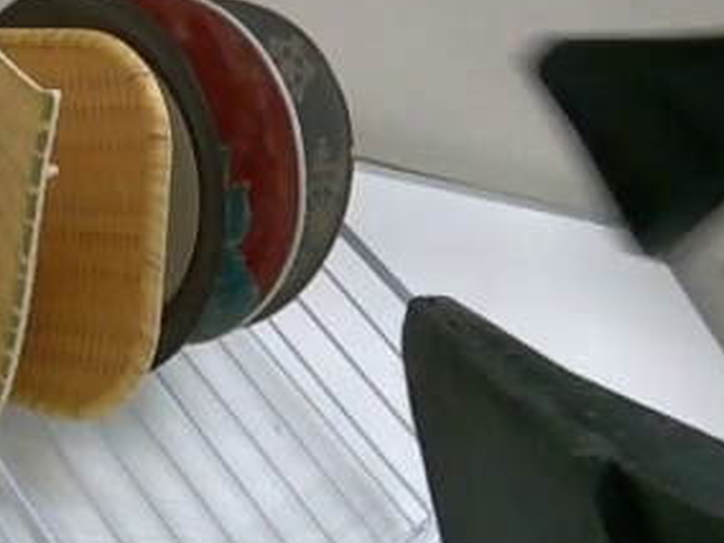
Q: Compute the depth of the surface at <128, 508> in camera coordinates. Report lengths in centimetres. Just the number.
A: 56.4
Q: Could you check which is nearer to the camera, the surface at <503, 465> or the surface at <358, 460>?
A: surface at <503, 465>
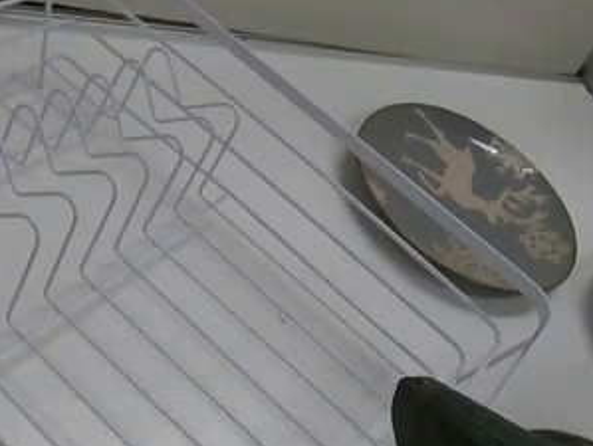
Q: Compute the depth of the surface at <60, 2> in camera coordinates. Report lengths in centimetres. Just the number.
A: 67.4
Q: Could you check which is nearer to the camera, the surface at <449, 20> or the surface at <338, 300>?
A: surface at <338, 300>
